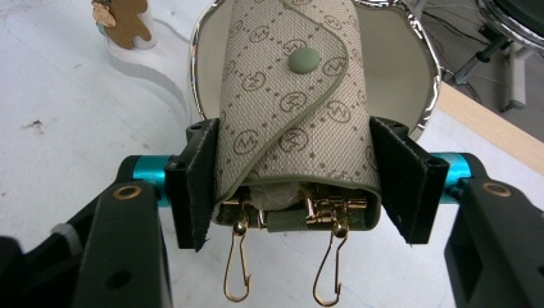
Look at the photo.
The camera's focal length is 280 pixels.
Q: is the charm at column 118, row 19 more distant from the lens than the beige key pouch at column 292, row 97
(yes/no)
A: yes
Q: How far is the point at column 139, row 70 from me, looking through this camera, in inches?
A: approx. 9 inches
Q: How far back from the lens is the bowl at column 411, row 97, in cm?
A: approx. 15 centimeters
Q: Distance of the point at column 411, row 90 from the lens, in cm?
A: approx. 15 centimeters
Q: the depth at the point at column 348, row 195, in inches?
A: approx. 4 inches
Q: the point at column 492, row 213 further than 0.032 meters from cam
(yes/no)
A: yes
